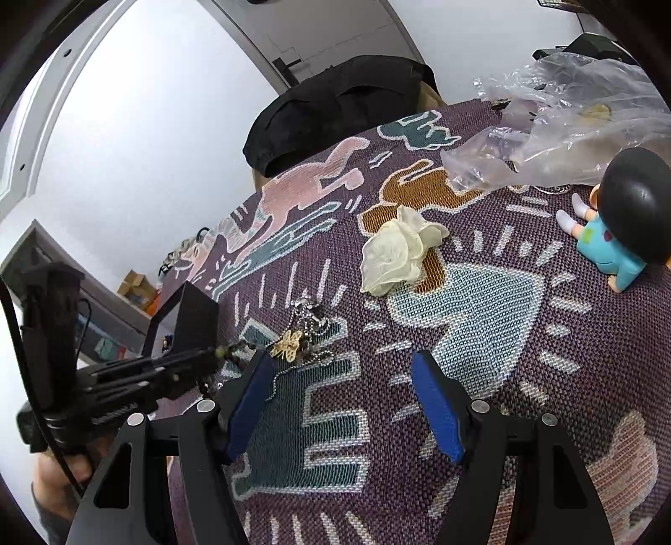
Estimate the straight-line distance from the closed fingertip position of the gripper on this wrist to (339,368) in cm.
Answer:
5.5

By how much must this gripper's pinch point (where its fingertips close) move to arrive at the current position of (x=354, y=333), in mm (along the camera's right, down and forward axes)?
(10, -3, 63)

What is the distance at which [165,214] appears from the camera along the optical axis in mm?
1635

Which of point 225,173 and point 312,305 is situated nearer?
point 312,305

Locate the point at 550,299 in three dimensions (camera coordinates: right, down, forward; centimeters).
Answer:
(13.3, 0.7, 12.3)

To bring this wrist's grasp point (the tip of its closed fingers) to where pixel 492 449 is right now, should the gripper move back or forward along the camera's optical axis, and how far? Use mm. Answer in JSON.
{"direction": "back", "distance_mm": 77}

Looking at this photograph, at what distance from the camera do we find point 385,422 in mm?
139

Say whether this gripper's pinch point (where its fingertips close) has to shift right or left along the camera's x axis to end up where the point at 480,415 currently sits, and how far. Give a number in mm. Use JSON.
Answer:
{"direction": "right", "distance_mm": 44}

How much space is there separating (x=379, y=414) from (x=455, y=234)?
150 mm

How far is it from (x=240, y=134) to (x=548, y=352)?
69.70 inches

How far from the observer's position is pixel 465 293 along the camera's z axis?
0.16m

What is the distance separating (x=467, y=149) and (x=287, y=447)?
30.6cm

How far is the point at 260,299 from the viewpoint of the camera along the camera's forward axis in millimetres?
286

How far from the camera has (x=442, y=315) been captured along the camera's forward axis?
0.16 m

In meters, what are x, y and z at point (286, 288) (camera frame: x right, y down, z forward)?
(-0.056, 0.000, 0.270)

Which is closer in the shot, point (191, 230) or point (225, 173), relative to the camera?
point (225, 173)

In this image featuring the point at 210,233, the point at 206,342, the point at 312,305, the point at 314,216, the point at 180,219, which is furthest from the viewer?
the point at 180,219

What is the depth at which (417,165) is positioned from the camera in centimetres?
28.4

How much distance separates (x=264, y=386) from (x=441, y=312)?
4.78 inches

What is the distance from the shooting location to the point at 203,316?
0.29m

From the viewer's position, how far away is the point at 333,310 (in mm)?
217

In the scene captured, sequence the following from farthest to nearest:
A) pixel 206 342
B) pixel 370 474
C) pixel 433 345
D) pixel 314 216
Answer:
pixel 314 216 → pixel 206 342 → pixel 433 345 → pixel 370 474

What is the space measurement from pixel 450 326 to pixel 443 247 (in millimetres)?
70

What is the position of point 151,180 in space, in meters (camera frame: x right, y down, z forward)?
(-1.395, -0.802, 1.413)

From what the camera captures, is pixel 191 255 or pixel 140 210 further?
pixel 140 210

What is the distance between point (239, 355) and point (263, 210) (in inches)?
10.86

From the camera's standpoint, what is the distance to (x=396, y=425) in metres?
0.13
